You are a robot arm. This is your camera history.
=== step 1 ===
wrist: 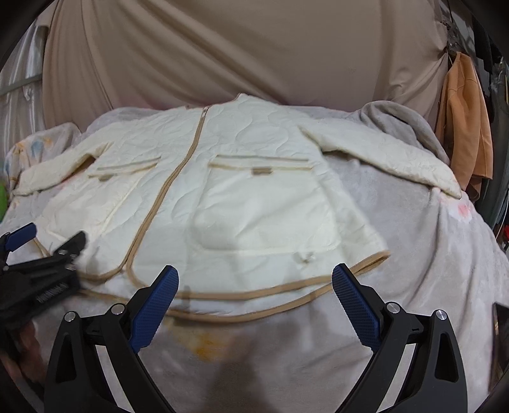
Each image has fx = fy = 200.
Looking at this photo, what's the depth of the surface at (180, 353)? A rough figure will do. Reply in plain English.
Looks like 12 cm.

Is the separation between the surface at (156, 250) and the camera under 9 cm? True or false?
false

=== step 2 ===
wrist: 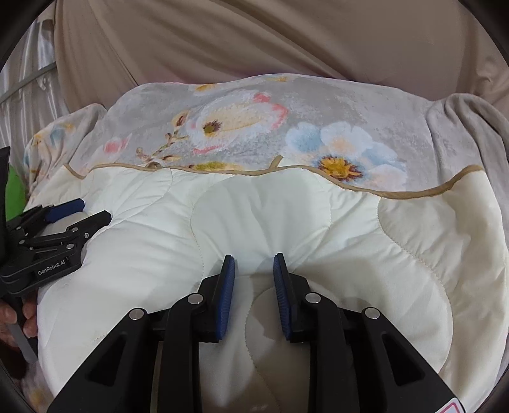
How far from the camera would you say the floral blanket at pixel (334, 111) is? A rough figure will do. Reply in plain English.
The camera is 27 cm from the floral blanket at pixel (334, 111).

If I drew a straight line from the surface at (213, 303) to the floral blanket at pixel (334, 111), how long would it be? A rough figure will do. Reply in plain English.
About 31 cm apart.

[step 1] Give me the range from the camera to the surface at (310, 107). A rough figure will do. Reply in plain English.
The camera is 55 cm from the surface at (310, 107).

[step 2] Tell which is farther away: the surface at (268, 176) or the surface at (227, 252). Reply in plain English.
The farther one is the surface at (268, 176).

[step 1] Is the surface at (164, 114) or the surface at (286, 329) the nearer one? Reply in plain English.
It's the surface at (286, 329).

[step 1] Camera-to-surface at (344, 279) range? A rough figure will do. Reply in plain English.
Estimated at 10 cm.

